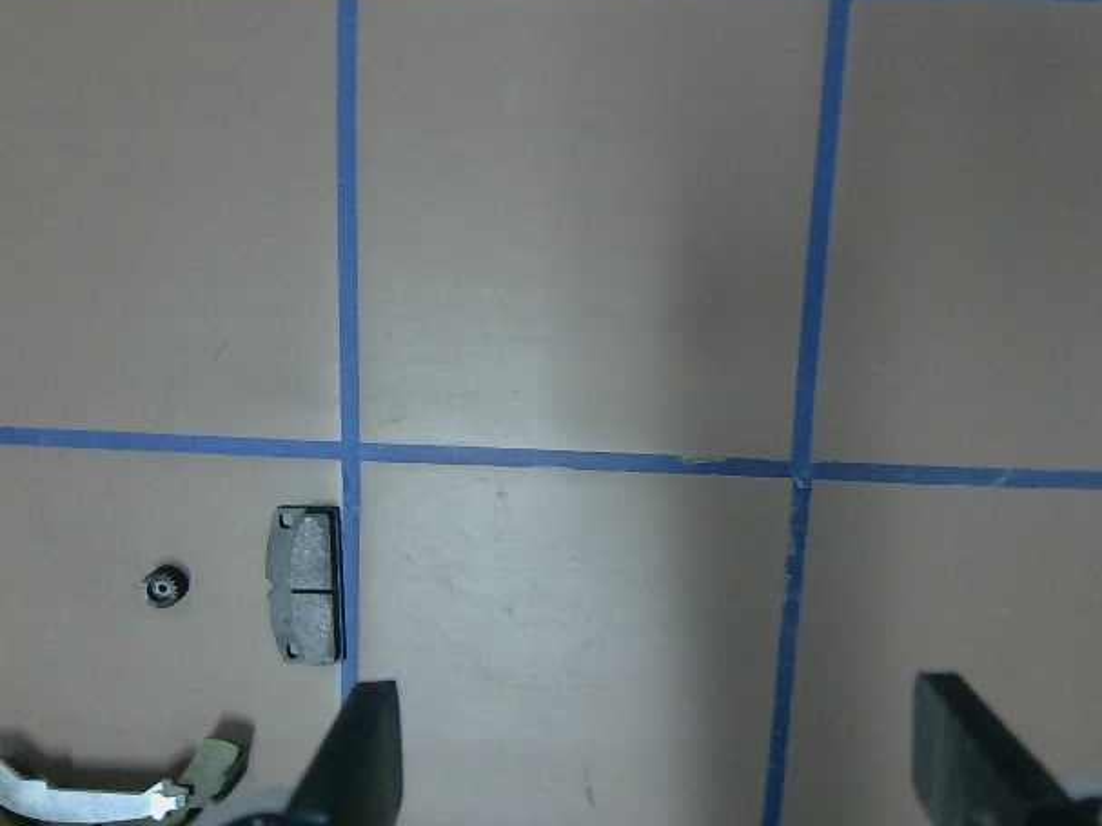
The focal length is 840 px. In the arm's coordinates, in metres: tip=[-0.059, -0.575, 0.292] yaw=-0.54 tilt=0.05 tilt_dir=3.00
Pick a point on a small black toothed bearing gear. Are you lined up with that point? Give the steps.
Small black toothed bearing gear: at (167, 585)
Where the gripper would land: (632, 430)
Gap right in the picture: about -0.259 m
Gap up in the picture: about -0.084 m
Picture right, in the arm's axes = (cos(yaw), sin(yaw)) = (cos(-0.54), sin(-0.54)) = (0.858, -0.514)
Picture up, in the arm's axes = (-sin(yaw), cos(yaw)) = (0.514, 0.858)
Move = gap right * picture right + gap up * picture up = -0.259 * (0.858, -0.514) + (-0.084) * (0.514, 0.858) = (-0.265, 0.061) m
Goal = tip + move = (-0.059, -0.575) + (-0.265, 0.061) = (-0.324, -0.514) m
Length of the move = sqrt((-0.265)^2 + 0.061^2) = 0.272 m
Lined up (within 0.02 m)? 0.272 >= 0.02, so no
